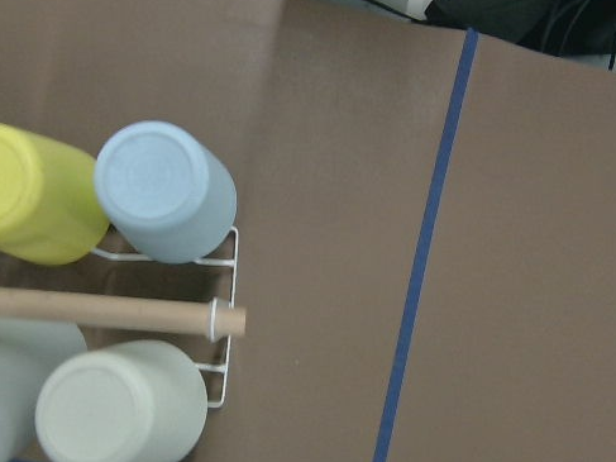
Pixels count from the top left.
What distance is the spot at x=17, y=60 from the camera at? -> 441 millimeters.
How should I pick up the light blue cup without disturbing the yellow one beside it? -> Grip it gently by its sides and lift it slowly away from the yellow cup.
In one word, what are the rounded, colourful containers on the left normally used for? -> Drinking
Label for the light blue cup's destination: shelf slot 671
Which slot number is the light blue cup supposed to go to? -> Slot 671
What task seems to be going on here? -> Arranging cups on a rack
